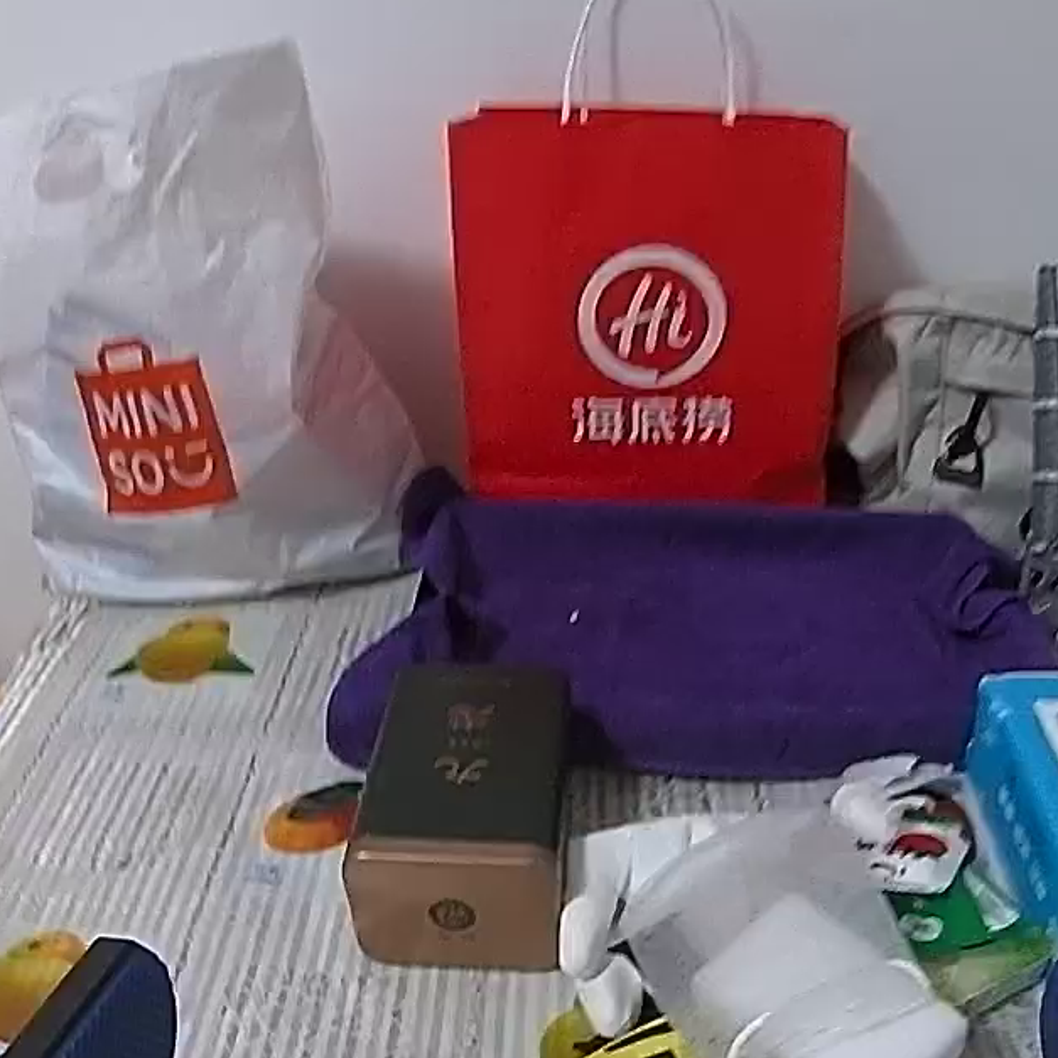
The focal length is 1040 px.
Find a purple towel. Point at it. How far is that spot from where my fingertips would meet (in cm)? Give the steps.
Where the fingertips would meet: at (609, 923), depth ≈ 13.1 cm
Purple towel: at (716, 642), depth ≈ 58.0 cm
Forward = object depth − fingertip depth = 58.0 − 13.1 = 44.9 cm
Right of the fingertips ≈ 5.9 cm
Down from the fingertips ≈ -4.1 cm
Distance = √(forward² + right² + down²) = √(44.9² + 5.9² + (-4.1)²) = 45.5 cm
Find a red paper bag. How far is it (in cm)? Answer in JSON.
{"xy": [642, 260], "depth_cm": 56.3}
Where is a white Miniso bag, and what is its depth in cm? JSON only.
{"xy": [210, 436], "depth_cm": 52.0}
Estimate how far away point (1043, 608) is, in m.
0.583
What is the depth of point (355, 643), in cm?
57.9
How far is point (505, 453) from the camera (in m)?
0.633
